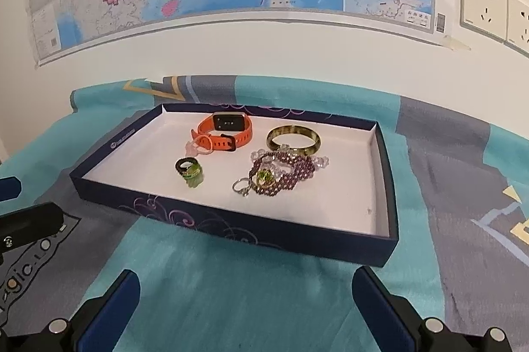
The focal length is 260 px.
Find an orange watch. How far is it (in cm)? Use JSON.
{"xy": [218, 121], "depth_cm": 32.3}
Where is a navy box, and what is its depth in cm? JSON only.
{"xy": [341, 214], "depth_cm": 20.9}
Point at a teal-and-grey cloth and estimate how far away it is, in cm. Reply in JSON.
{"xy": [246, 351], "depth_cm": 13.2}
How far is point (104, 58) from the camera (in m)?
0.449
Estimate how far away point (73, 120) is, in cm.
45.0
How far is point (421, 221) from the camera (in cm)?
19.2
